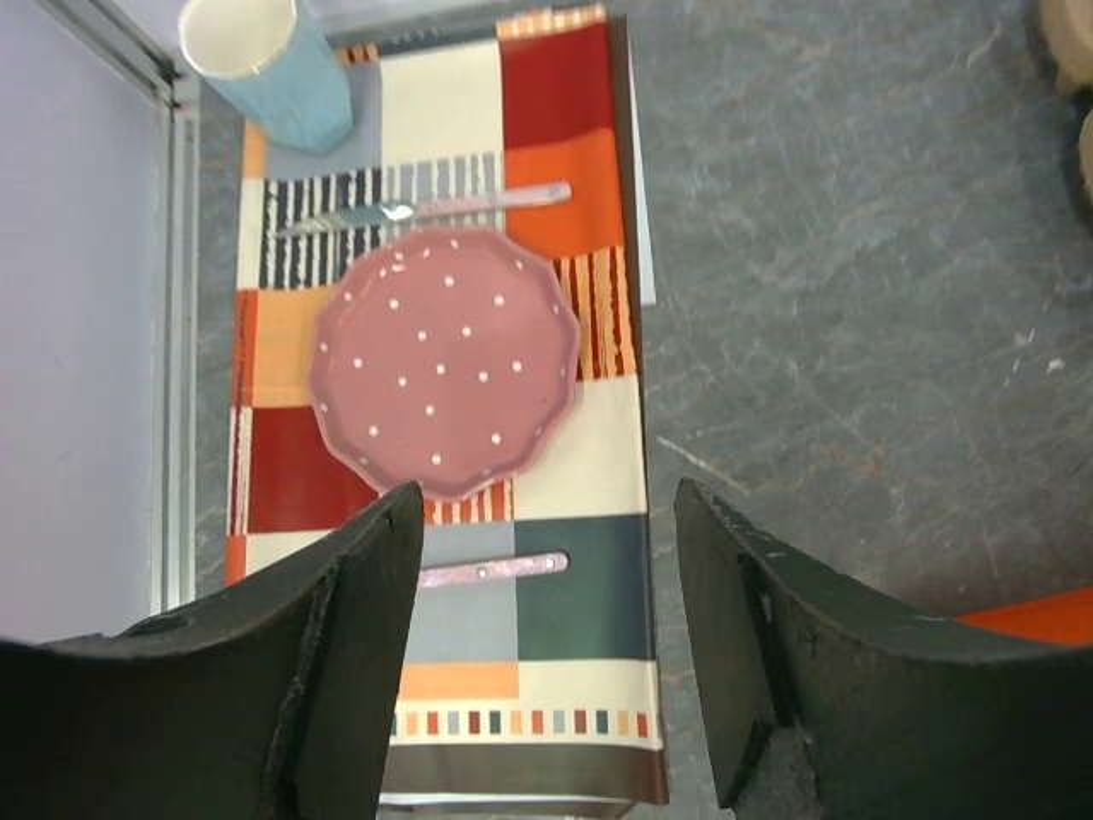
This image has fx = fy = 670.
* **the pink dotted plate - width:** 191mm
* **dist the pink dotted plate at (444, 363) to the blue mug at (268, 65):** 220mm
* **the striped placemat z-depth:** 455mm
